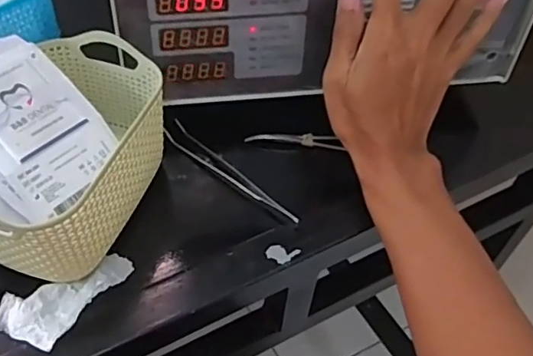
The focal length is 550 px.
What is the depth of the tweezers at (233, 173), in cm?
44.1
